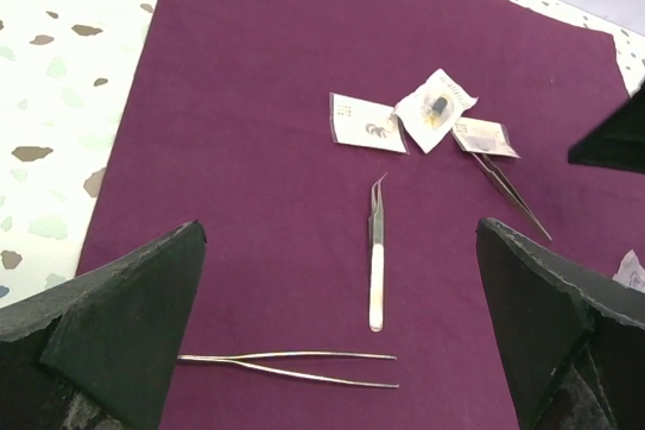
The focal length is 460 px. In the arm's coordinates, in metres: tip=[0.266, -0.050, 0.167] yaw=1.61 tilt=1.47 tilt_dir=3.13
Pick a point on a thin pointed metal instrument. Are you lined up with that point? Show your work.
Thin pointed metal instrument: at (241, 360)
Going straight down, the gripper lands at: (236, 337)
Gap right in the picture ~ 0.004 m
Gap up in the picture ~ -0.013 m
Picture right, in the arm's axes = (cos(yaw), sin(yaw)) = (cos(1.61), sin(1.61)) = (-0.039, 0.999)
Picture up, in the arm's axes = (-sin(yaw), cos(yaw)) = (-0.999, -0.039)
Move = gap right * picture right + gap up * picture up = 0.004 * (-0.039, 0.999) + (-0.013) * (-0.999, -0.039) = (0.013, 0.005) m
Goal = tip + move = (0.266, -0.050) + (0.013, 0.005) = (0.279, -0.045) m
Distance to move = sqrt(0.013**2 + 0.005**2) = 0.014 m
Lined up (within 0.02 m)? 0.014 < 0.02, so yes
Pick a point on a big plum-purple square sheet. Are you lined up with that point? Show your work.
Big plum-purple square sheet: at (280, 10)
Going straight down, the gripper lands at: (236, 337)
Gap right in the picture ~ -0.004 m
Gap up in the picture ~ 0.289 m
Picture right, in the arm's axes = (cos(yaw), sin(yaw)) = (cos(1.61), sin(1.61)) = (-0.039, 0.999)
Picture up, in the arm's axes = (-sin(yaw), cos(yaw)) = (-0.999, -0.039)
Move = gap right * picture right + gap up * picture up = -0.004 * (-0.039, 0.999) + 0.289 * (-0.999, -0.039) = (-0.289, -0.015) m
Goal = tip + move = (0.266, -0.050) + (-0.289, -0.015) = (-0.023, -0.065) m
Distance to move = sqrt((-0.289)**2 + (-0.015)**2) = 0.289 m
Lined up (within 0.02 m)? 0.289 >= 0.02, so no
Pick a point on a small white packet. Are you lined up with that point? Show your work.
Small white packet: at (428, 113)
Going straight down, the gripper lands at: (236, 337)
Gap right in the picture ~ 0.145 m
Gap up in the picture ~ 0.212 m
Picture right, in the arm's axes = (cos(yaw), sin(yaw)) = (cos(1.61), sin(1.61)) = (-0.039, 0.999)
Picture up, in the arm's axes = (-sin(yaw), cos(yaw)) = (-0.999, -0.039)
Move = gap right * picture right + gap up * picture up = 0.145 * (-0.039, 0.999) + 0.212 * (-0.999, -0.039) = (-0.217, 0.137) m
Goal = tip + move = (0.266, -0.050) + (-0.217, 0.137) = (0.049, 0.087) m
Distance to move = sqrt((-0.217)**2 + 0.137**2) = 0.257 m
Lined up (within 0.02 m)? 0.257 >= 0.02, so no
